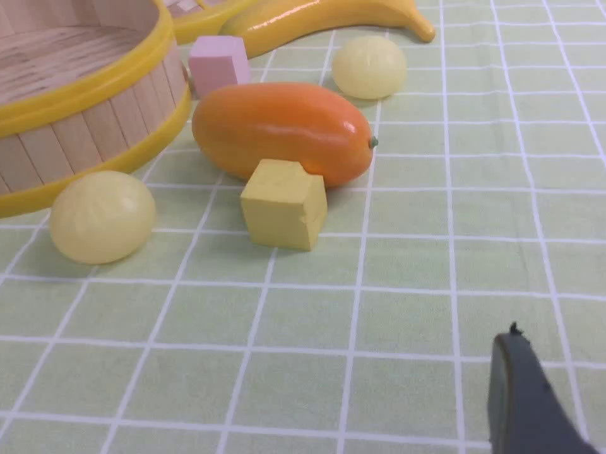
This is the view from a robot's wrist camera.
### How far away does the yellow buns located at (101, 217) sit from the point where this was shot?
12.0 in

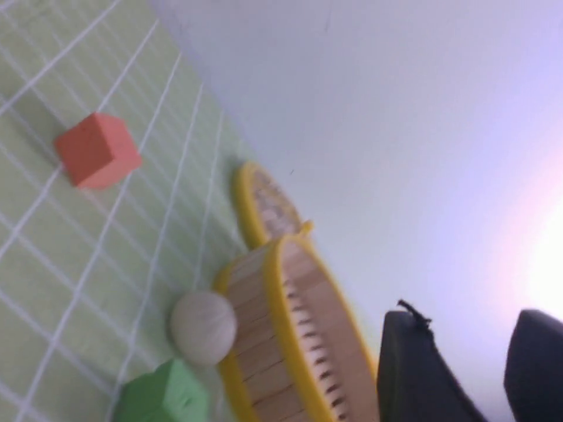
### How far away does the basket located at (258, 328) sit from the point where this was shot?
16.0 in

